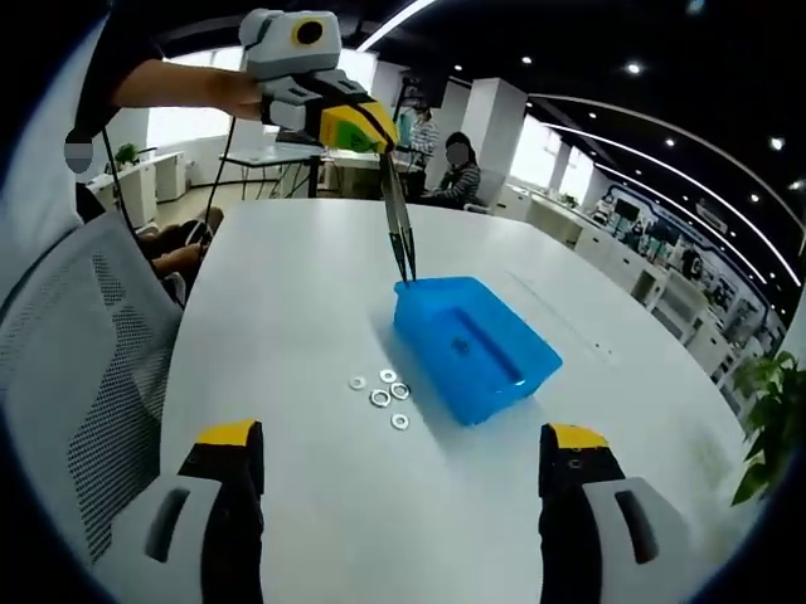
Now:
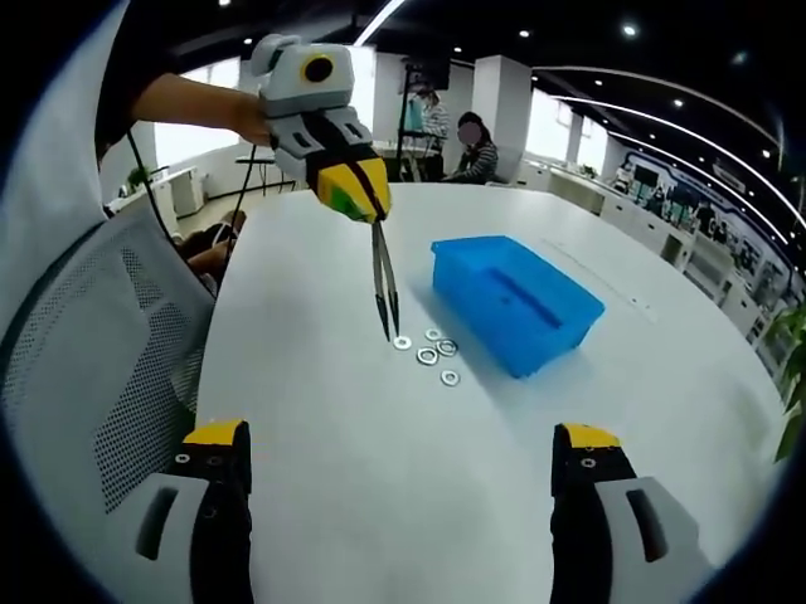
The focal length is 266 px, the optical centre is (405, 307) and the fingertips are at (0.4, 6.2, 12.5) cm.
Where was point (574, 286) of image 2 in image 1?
[535, 337]
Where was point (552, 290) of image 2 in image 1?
[512, 337]
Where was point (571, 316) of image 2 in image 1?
[527, 367]
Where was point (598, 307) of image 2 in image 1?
[556, 361]
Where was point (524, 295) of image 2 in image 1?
[484, 338]
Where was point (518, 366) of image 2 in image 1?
[467, 414]
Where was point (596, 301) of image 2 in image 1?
[554, 355]
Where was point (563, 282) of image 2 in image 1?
[524, 332]
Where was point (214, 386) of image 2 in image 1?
[179, 404]
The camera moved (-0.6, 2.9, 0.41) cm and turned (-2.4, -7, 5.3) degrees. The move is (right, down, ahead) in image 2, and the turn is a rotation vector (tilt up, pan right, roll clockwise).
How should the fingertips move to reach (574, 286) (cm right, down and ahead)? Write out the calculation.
In image 1: (535, 337)
Lens distortion: too large to triangulate
Depth ≈ 24.3 cm
Right of the camera ≈ 18.2 cm
Down from the camera ≈ -2.3 cm
Offset = (right, down, depth) - fingertips = (18.2, -2.3, 24.3) - (0.4, 6.2, 12.5) = (17.8, -8.5, 11.8) cm
Would the fingertips close on that exact spot? no
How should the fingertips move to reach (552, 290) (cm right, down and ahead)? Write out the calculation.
In image 1: (512, 337)
Lens distortion: too large to triangulate
Depth ≈ 27.1 cm
Right of the camera ≈ 16.8 cm
Down from the camera ≈ -2.0 cm
Offset = (right, down, depth) - fingertips = (16.8, -2.0, 27.1) - (0.4, 6.2, 12.5) = (16.4, -8.2, 14.6) cm
Would the fingertips close on that exact spot? no
